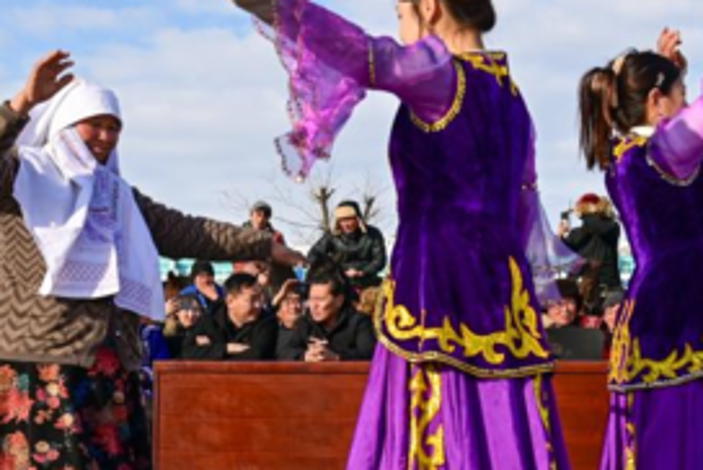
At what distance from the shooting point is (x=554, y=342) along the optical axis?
34.9 feet

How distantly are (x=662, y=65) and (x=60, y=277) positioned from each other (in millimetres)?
2167

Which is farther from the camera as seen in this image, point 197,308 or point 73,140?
point 197,308

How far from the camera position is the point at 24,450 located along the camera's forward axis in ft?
17.0

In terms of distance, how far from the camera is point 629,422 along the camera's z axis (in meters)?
5.31

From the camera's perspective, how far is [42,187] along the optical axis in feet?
16.8

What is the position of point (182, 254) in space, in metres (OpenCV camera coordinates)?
(-0.62, 0.07, 5.77)

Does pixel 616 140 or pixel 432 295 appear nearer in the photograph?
pixel 432 295

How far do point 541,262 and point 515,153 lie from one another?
0.64 m

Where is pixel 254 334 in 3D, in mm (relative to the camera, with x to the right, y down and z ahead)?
(-743, 764, 12002)

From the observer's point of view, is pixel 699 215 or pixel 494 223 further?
pixel 699 215

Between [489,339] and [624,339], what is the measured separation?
1.20 m

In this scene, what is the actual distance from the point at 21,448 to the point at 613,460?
2008 millimetres

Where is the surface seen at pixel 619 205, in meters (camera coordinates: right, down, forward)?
(0.92, -0.10, 5.38)

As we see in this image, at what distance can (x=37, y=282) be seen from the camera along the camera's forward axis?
5.23 metres

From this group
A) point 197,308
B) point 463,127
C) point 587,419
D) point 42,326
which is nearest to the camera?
point 463,127

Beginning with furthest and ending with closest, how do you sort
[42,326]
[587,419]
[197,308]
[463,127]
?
[197,308] > [587,419] > [42,326] > [463,127]

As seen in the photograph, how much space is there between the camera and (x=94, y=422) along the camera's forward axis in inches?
207

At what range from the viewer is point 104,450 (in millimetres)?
5267

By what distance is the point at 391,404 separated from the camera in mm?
4341

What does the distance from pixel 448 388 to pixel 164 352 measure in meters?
9.09

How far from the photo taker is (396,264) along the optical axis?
14.5ft

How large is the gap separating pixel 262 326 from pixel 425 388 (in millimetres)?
7784
